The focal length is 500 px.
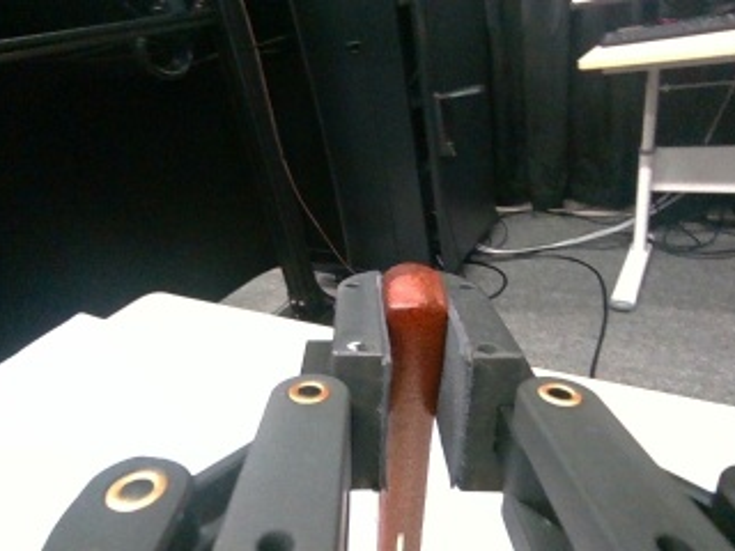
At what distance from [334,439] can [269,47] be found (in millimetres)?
1540

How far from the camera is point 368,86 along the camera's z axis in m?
1.417

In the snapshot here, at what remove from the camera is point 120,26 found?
1090 millimetres

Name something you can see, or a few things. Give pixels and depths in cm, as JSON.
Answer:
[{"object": "knife", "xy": [414, 345], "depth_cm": 9.1}]

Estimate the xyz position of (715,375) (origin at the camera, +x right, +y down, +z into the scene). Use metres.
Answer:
(0.915, 0.263, 1.328)

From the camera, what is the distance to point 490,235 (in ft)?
7.293

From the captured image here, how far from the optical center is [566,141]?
212.4cm

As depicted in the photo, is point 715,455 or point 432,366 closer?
point 432,366

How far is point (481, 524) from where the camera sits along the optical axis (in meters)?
0.284

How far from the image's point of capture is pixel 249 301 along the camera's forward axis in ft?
5.469

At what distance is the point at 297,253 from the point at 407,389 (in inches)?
63.08

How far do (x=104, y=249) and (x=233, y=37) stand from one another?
66.7 cm

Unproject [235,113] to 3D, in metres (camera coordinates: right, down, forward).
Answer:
(-0.393, -0.481, 1.470)

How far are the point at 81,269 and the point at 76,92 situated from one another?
410 mm

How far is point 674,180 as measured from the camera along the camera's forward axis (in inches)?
68.30

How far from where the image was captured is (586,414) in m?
0.065

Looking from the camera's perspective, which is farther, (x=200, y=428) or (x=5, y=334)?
(x=5, y=334)

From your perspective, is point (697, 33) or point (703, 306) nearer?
point (697, 33)
